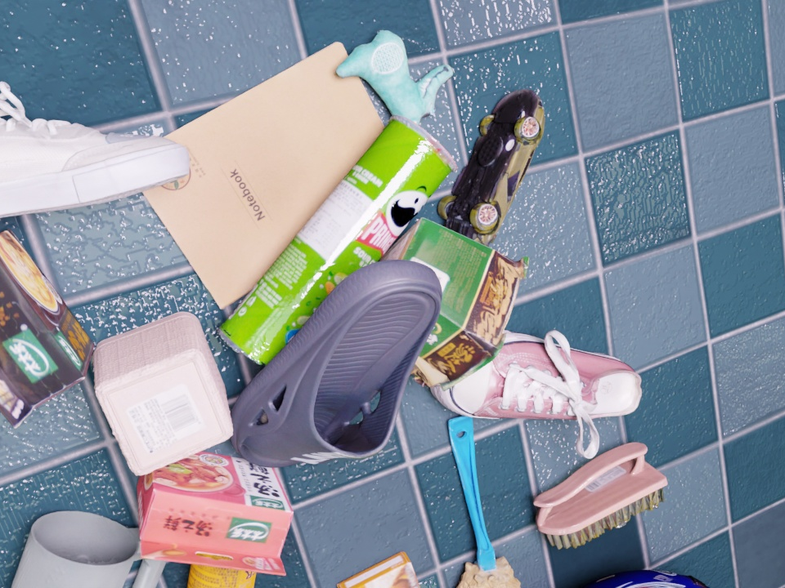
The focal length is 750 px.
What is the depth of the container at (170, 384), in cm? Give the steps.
Edge pixels: (135, 328), (187, 457)
Real size parallel to the image plane ≈ 11.0 cm
Size in the image = sqrt((187 - 135)^2 + (457 - 328)^2) = 139 px
Distance = focal length * real size / size in the image = 750 * 11.0 / 139 = 59.4 cm
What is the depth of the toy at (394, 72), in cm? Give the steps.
Edge pixels: (345, 59), (433, 112)
Real size parallel to the image plane ≈ 9.0 cm
Size in the image = sqrt((433 - 345)^2 + (112 - 59)^2) = 103 px
Distance = focal length * real size / size in the image = 750 * 9.0 / 103 = 65.5 cm
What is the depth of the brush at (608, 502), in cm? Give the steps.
Edge pixels: (539, 531), (653, 466)
Real size parallel to the image plane ≈ 14.1 cm
Size in the image = sqrt((653 - 539)^2 + (531 - 466)^2) = 131 px
Distance = focal length * real size / size in the image = 750 * 14.1 / 131 = 80.7 cm
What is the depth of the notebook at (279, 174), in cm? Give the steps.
Edge pixels: (173, 237), (374, 105)
Real size parallel to the image plane ≈ 20.8 cm
Size in the image = sqrt((374 - 173)^2 + (237 - 105)^2) = 240 px
Distance = focal length * real size / size in the image = 750 * 20.8 / 240 = 65.0 cm
